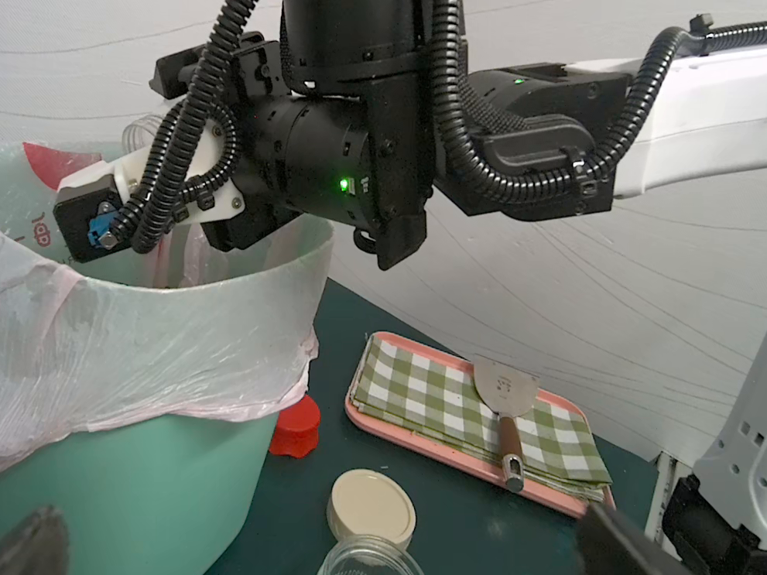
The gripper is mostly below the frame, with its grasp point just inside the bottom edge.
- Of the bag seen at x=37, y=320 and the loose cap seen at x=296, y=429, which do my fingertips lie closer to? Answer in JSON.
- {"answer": "bag"}
